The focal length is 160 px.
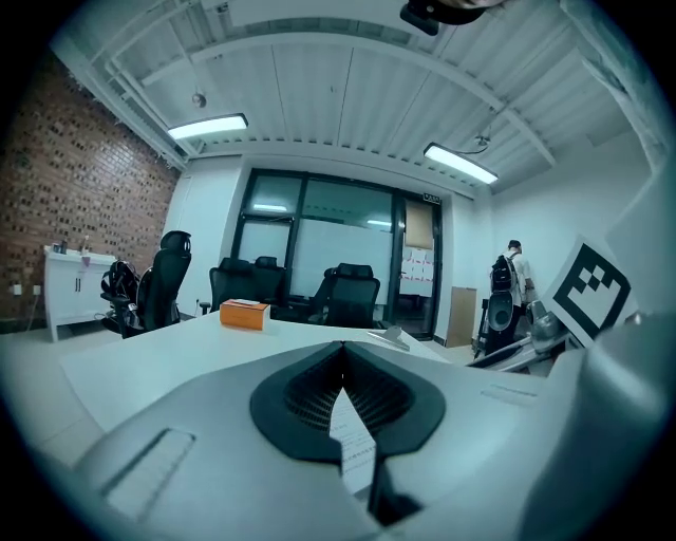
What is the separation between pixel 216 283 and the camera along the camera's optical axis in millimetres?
1313

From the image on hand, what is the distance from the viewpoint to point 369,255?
2.437 meters

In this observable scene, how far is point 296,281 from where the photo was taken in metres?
2.284

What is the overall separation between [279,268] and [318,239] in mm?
723

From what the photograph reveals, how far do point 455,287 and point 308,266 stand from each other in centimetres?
230.7

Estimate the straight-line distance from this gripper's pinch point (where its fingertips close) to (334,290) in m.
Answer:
1.397

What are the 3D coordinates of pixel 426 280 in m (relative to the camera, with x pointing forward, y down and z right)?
(2.500, 0.255, 1.457)

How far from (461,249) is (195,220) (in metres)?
4.171

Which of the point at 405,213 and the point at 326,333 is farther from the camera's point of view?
the point at 405,213

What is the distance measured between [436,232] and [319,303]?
2351mm

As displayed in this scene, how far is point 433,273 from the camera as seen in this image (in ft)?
8.279

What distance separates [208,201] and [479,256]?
4402 millimetres

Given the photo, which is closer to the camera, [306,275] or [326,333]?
[326,333]

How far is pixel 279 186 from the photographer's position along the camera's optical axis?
2.350m

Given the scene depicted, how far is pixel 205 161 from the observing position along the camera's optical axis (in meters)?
1.894

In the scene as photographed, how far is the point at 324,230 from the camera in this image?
93.90 inches

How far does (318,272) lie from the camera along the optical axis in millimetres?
2330

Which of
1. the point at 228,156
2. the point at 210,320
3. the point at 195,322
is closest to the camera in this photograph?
the point at 195,322

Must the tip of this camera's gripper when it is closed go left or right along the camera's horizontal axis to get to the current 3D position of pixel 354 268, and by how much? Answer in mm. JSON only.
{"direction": "right", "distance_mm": 130}

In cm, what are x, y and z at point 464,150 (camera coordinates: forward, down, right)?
(159.9, -161.9, 174.2)

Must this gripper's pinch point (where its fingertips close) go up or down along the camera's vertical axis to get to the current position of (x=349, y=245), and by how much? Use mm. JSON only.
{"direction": "up", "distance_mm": 358}

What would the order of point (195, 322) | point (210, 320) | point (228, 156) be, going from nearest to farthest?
point (195, 322) < point (210, 320) < point (228, 156)

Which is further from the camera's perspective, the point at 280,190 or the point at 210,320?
the point at 280,190

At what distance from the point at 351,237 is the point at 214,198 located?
215.7cm

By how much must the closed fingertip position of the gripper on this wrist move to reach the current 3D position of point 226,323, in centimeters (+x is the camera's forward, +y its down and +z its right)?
(33.0, 13.8, -38.0)

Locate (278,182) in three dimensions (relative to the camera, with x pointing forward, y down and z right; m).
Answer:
(2.354, -1.375, -1.019)

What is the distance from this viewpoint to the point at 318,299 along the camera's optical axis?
1980mm
